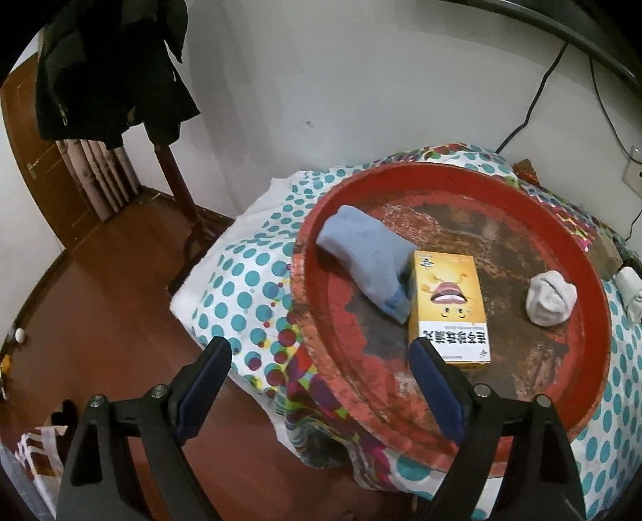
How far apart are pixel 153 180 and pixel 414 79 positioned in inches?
80.00

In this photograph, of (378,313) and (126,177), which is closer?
(378,313)

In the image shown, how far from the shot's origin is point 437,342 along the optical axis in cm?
13.4

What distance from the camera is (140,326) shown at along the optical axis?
37.11 inches

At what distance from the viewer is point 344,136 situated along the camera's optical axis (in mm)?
529

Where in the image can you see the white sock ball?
(551, 299)

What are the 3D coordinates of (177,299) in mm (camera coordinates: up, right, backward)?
(-49, -260, -396)

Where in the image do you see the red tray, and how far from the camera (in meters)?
[461, 176], 0.271 meters

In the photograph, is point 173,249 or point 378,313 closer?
point 378,313

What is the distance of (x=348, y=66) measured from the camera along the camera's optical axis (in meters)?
0.386

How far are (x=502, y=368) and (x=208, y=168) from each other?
1170mm

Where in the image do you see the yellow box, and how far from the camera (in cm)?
[447, 306], 14.7 cm

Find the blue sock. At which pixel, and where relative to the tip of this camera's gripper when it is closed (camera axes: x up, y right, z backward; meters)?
(362, 251), offset (0.050, 0.031, -0.047)

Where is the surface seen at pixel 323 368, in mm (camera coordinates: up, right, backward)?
(-51, 2, -125)

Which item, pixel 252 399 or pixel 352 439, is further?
pixel 252 399

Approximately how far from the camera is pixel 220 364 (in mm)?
91

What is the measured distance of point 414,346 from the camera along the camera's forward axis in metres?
0.100

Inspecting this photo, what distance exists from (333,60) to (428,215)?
0.426 m

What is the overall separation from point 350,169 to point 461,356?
0.528 m

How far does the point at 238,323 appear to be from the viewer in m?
0.342

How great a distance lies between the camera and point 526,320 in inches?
6.40
